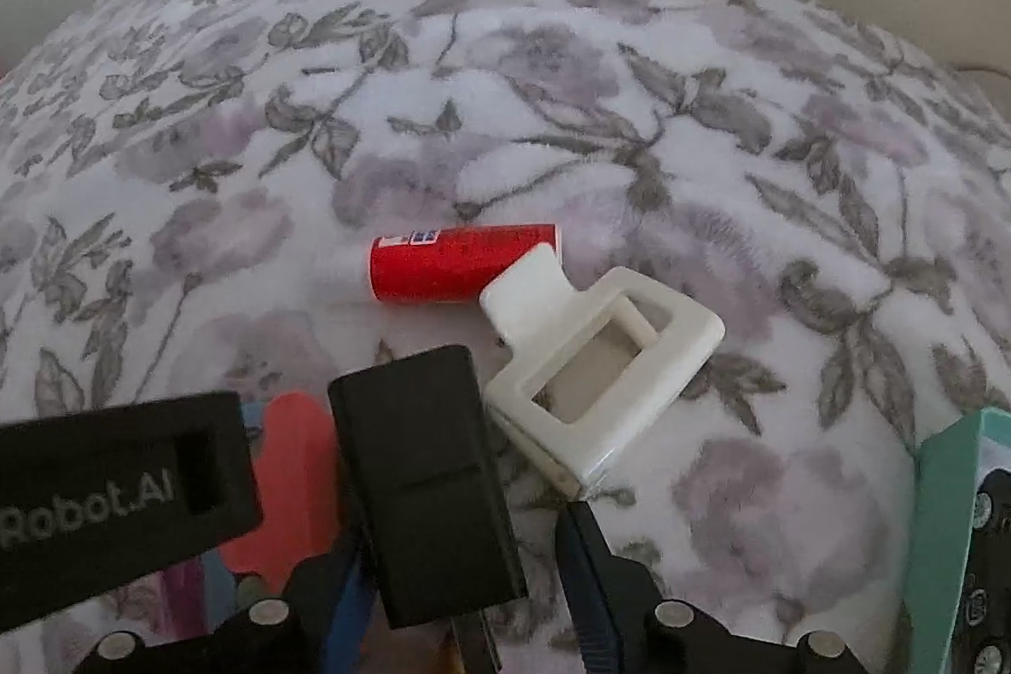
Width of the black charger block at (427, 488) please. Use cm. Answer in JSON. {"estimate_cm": 2.9}
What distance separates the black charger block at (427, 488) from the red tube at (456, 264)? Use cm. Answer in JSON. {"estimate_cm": 6.6}
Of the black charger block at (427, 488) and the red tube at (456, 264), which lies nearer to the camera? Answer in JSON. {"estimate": "black charger block"}
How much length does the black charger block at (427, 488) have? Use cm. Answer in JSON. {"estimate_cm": 5.1}
